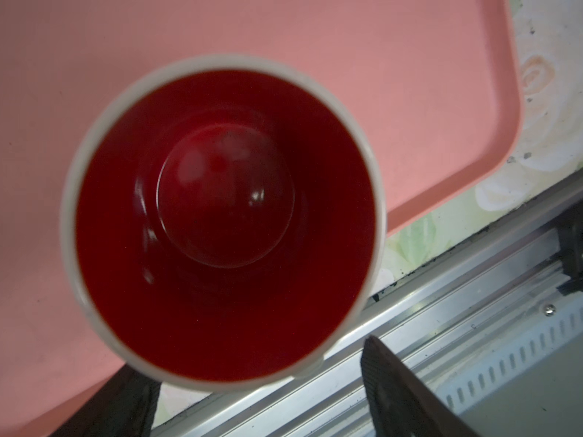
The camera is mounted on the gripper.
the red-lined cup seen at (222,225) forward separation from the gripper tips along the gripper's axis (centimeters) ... 6
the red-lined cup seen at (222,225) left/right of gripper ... left
